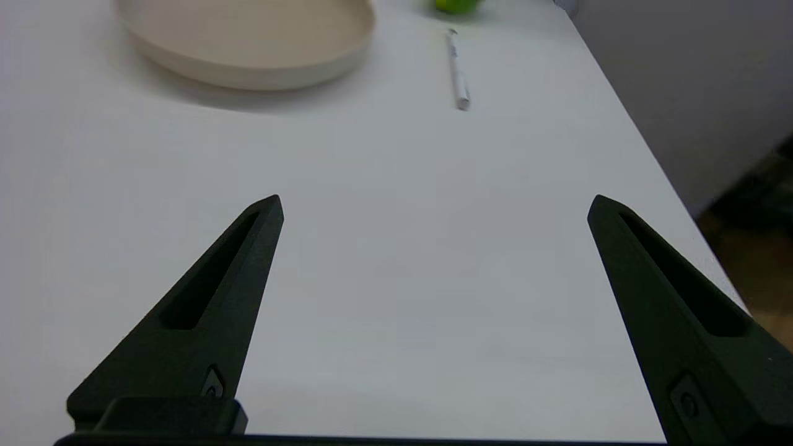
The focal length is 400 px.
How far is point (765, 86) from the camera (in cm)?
55.8
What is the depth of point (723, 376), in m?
0.07
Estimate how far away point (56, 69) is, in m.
0.29
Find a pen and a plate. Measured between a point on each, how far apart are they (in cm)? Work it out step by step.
Pen: at (458, 70), depth ≈ 38.2 cm
Plate: at (247, 46), depth ≈ 34.3 cm
Gap in the image plane ≈ 18.7 cm
Depth gap = 38.2 − 34.3 = 3.9 cm
Total distance = √(gap in the image plane² + depth gap²) = √(18.7² + 3.9²) = 19.1 cm
